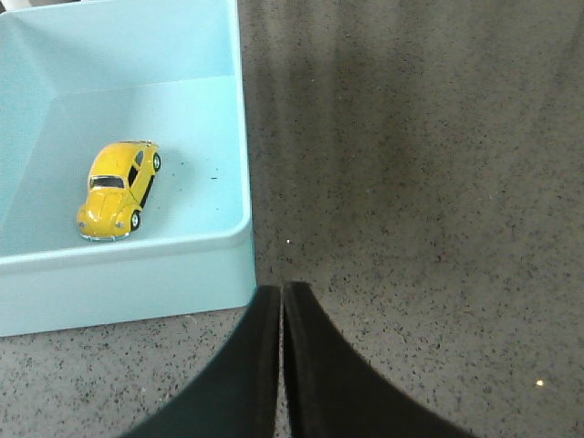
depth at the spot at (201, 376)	7.3 centimeters.
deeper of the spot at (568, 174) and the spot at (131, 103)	The spot at (131, 103).
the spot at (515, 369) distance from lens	28.8 centimeters.
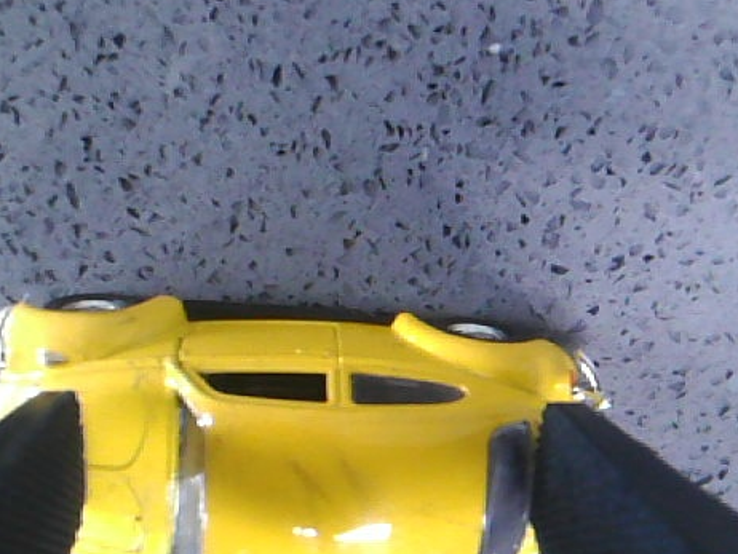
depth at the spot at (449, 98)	14.4 centimeters.
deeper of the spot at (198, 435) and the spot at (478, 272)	The spot at (478, 272).
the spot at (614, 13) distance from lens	14.3 centimeters.
